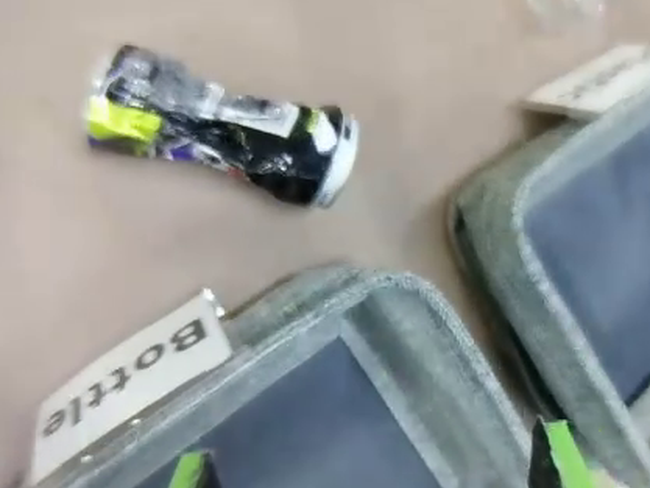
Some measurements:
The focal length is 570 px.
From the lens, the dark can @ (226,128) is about 26.3 cm away.
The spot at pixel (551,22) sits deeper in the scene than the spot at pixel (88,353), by 8.5 cm.
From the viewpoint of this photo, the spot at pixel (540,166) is 25.8 cm away.
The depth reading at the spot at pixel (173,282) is 29.6 cm.
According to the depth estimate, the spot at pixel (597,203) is 35.8 cm from the camera.
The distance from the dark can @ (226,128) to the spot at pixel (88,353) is 13.9 cm.
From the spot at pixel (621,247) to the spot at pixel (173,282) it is 29.7 cm.
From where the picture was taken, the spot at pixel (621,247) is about 36.1 cm away.
